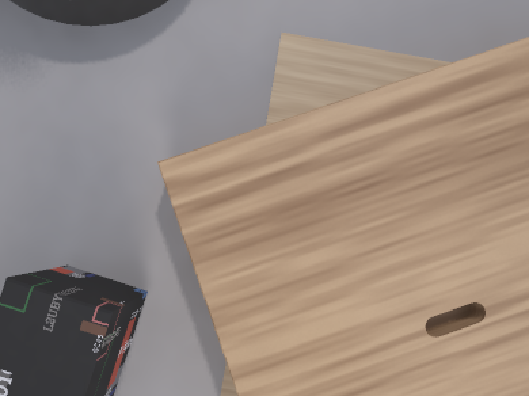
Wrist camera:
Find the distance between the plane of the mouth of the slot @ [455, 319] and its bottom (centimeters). 1.2 centimeters
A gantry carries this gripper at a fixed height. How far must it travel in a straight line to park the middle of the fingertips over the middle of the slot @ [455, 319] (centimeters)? 6.0 centimeters
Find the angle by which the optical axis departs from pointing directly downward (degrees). 3 deg
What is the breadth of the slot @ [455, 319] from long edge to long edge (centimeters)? 0.8 centimeters
